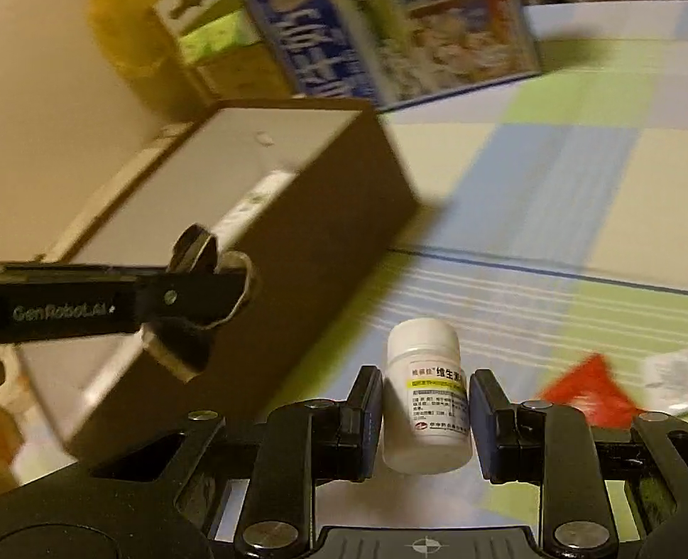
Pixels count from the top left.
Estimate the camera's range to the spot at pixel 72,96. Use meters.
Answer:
1.552m.
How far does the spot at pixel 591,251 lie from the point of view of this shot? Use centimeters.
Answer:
34.4cm.
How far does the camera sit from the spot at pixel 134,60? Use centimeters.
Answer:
154.9cm.
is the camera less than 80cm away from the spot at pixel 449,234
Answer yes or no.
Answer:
Yes.
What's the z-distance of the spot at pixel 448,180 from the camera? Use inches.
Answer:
18.3in.
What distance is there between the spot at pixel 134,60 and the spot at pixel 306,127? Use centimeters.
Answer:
138.3cm.
